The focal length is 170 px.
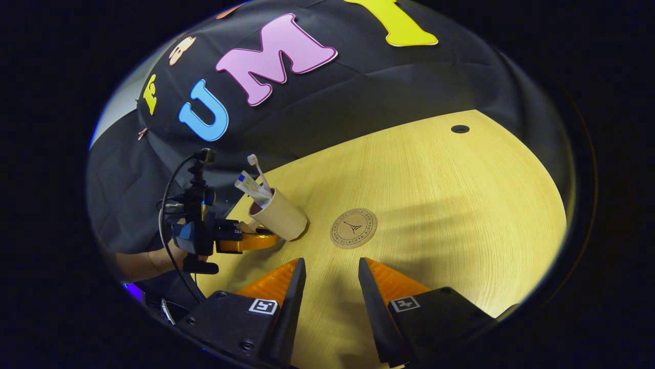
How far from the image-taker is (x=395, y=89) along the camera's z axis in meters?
0.371

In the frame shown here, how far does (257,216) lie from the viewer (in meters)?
0.265

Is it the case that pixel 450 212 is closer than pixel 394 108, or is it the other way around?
pixel 450 212

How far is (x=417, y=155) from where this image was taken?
0.322 m

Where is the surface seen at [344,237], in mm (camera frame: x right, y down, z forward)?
(28, 90, 263)

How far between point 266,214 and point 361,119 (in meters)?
0.442

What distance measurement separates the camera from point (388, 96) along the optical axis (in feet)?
1.299

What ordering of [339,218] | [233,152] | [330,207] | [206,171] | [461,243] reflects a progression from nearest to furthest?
[461,243], [339,218], [330,207], [233,152], [206,171]

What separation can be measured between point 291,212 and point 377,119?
425 mm

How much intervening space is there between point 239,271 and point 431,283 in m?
0.413

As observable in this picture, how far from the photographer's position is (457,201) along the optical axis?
0.188 metres

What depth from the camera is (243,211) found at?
640 millimetres

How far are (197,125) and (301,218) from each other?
74.3 cm

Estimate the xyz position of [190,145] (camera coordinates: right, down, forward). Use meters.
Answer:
(-0.786, -0.285, 0.663)

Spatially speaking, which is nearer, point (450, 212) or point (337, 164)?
point (450, 212)

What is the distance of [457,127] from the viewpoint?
0.307 meters

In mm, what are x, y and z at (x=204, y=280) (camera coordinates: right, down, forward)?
(-440, 366, 370)

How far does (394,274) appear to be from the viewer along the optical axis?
105 mm

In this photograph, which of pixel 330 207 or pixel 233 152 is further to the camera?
pixel 233 152

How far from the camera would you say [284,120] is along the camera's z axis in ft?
1.744

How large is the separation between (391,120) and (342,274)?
0.513 m

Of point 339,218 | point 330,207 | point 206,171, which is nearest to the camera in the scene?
point 339,218

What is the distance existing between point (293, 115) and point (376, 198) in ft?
1.410
